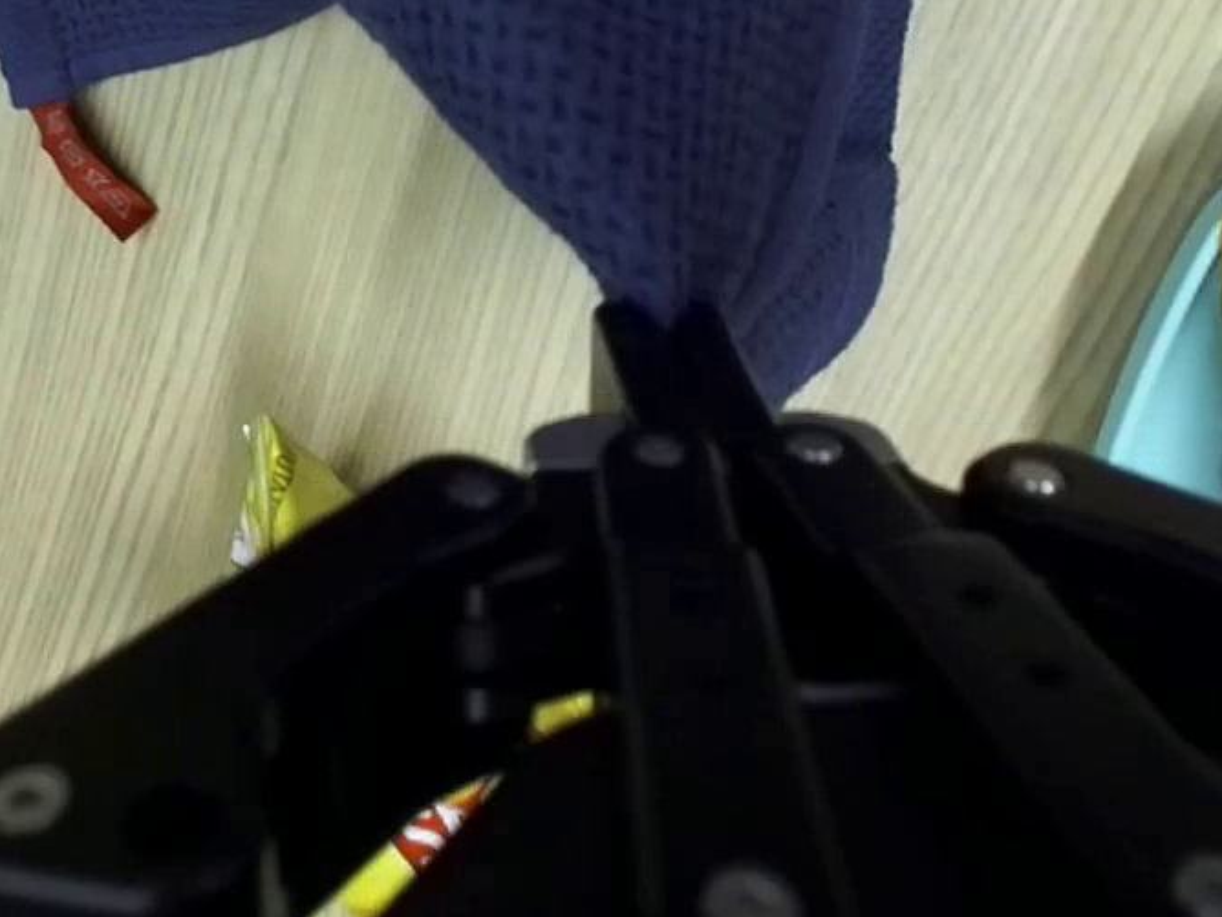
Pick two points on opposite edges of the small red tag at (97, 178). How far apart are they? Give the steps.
Physical span ≈ 4.0 cm
Edges: (36, 107), (140, 228)
Span in pixels = sqrt((140 - 36)^2 + (228 - 107)^2) = 160 px
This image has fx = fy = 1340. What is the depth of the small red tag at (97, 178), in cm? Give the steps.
Distance from the camera = focal length * physical span / span in pixels = 1340 * 4.0 / 160 = 33.5 cm
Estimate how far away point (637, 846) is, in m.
0.07
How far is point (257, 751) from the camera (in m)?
0.09
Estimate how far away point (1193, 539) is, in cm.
11.0
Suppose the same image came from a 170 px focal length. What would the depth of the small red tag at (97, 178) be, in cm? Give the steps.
Distance from the camera = focal length * physical span / span in pixels = 170 * 4.0 / 160 = 4.2 cm
